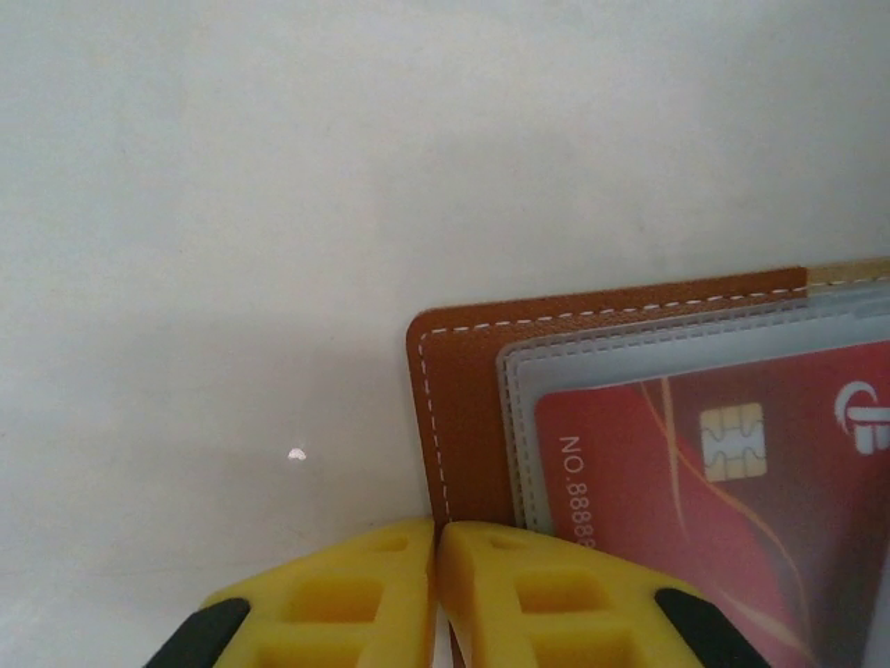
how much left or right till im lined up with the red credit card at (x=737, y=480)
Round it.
0.04 m to the right, approximately.
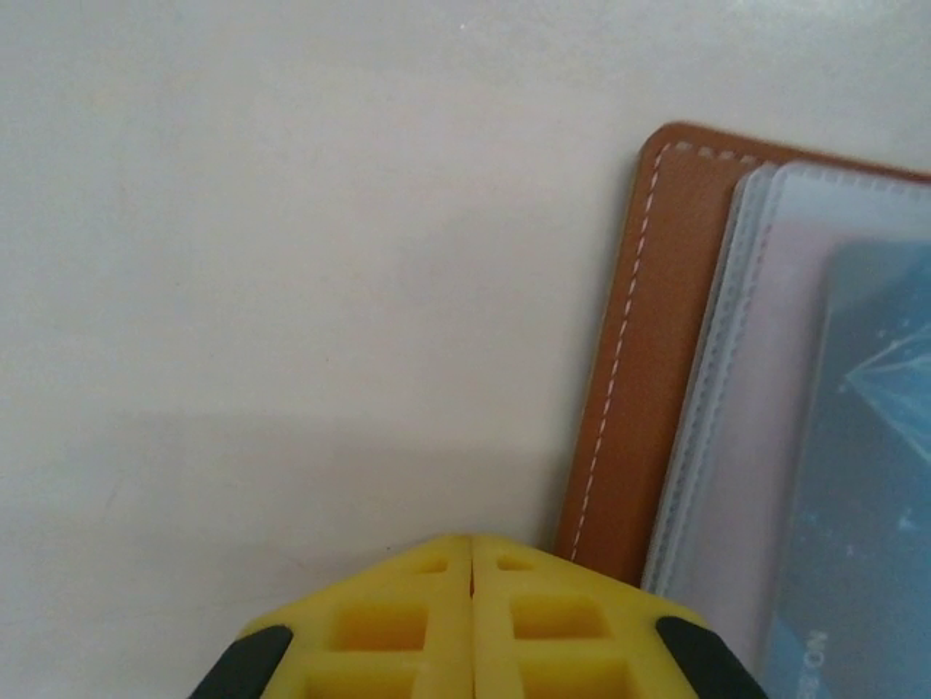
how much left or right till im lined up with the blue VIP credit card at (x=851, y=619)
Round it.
0.06 m to the right, approximately.
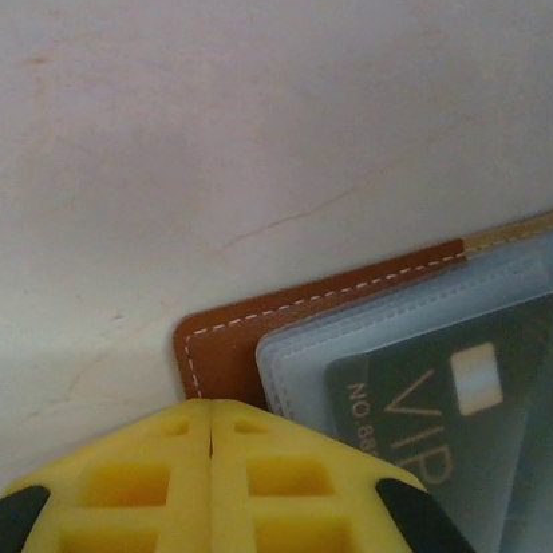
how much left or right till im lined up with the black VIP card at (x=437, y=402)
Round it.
0.04 m to the right, approximately.
